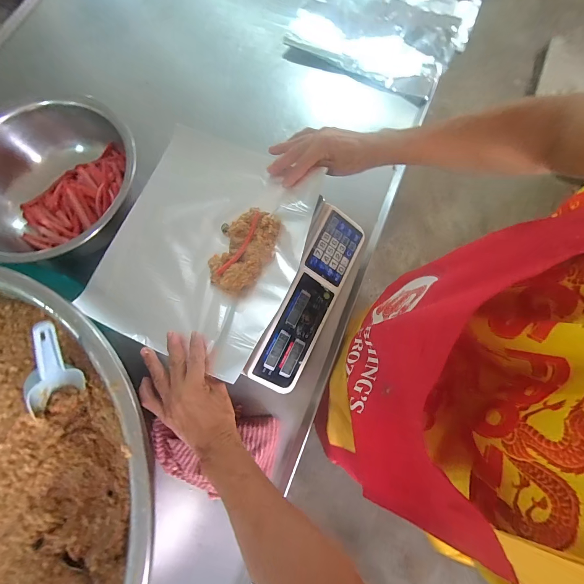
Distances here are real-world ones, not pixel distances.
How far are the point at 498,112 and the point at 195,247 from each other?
447mm

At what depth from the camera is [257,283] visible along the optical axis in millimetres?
471

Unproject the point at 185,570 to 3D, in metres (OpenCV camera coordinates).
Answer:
(-0.159, 0.416, 0.446)

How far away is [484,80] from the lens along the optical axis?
5.261 ft

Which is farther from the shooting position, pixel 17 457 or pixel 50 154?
pixel 50 154

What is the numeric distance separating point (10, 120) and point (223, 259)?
477 mm

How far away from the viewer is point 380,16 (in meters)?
0.697

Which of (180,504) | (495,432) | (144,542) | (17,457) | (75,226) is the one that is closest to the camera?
(495,432)

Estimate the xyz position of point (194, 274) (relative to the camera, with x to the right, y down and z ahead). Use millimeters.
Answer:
(-155, -27, 475)

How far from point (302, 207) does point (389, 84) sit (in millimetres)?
448

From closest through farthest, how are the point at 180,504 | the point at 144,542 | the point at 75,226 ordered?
the point at 144,542, the point at 180,504, the point at 75,226

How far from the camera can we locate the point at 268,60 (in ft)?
2.352

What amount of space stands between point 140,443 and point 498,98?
2.143 metres

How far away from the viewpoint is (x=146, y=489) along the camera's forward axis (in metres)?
0.322

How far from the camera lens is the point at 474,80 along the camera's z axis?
1.611 m

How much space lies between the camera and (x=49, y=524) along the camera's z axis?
14.78 inches

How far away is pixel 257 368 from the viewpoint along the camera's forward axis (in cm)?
45.9

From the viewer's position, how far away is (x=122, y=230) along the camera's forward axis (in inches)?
18.18

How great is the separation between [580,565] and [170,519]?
0.518 m

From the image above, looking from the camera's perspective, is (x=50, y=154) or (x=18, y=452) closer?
(x=18, y=452)

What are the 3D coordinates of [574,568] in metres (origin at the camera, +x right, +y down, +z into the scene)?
(0.111, 0.109, 0.118)

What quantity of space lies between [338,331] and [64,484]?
0.477 meters

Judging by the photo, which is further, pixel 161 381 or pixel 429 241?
pixel 429 241
